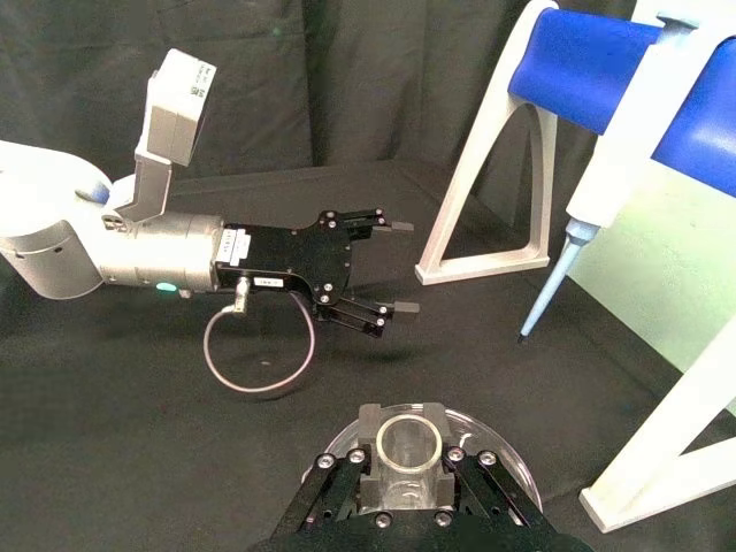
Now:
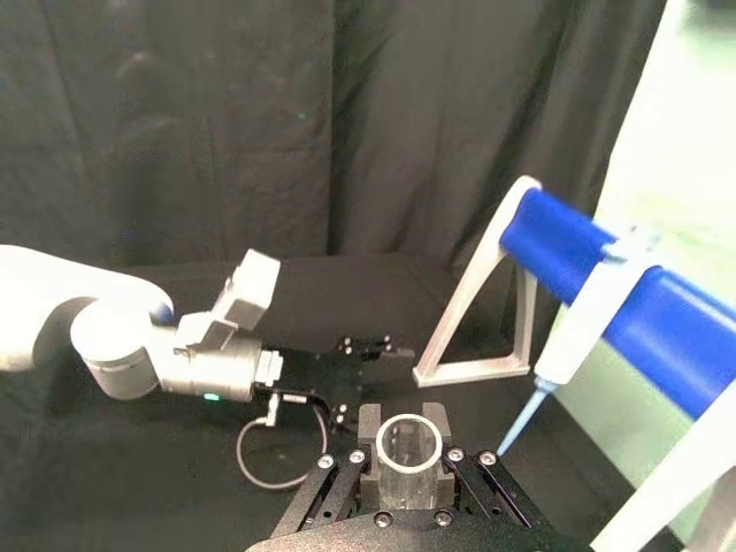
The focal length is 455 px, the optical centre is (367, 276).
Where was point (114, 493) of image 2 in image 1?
[65, 413]
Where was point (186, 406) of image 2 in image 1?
[152, 319]
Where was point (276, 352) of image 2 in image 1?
[242, 230]
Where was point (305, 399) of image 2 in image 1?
[281, 283]
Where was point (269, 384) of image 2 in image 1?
[234, 264]
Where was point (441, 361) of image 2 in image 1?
[445, 255]
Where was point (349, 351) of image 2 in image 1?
[332, 225]
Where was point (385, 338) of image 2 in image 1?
[377, 211]
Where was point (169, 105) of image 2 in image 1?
out of view
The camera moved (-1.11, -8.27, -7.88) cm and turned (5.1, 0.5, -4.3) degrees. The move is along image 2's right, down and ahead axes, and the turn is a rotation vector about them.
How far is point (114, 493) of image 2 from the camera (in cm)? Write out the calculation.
In image 1: (65, 413)
Lens distortion: small
With the camera's turn undone = (65, 413) rotated by (-5.1, -0.5, 4.3) degrees = (39, 435)
Disparity in x = 39 - 114 = -75 px
Pixels from centre = 39 - 367 = -328 px
Depth = (focal length * move right - pixels from centre * move ahead) / disparity = (455 * (-1.11) - (-328) * (-7.88)) / (-75) = (-505.05 - 2584.64) / (-75) = -3089.69 / (-75) = 41.2 cm
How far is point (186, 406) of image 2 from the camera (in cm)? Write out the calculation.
In image 1: (152, 319)
Lens distortion: small
With the camera's turn undone = (152, 319) rotated by (-5.1, -0.5, 4.3) degrees = (141, 344)
Disparity in y = 344 - 406 = -62 px
Pixels from centre = 344 - 276 = 68 px
Depth = (focal length * move down - pixels from centre * move ahead) / disparity = (455 * (-8.27) - 68 * (-7.88)) / (-62) = (-3762.85 - (-535.84)) / (-62) = -3227.01 / (-62) = 52.0 cm
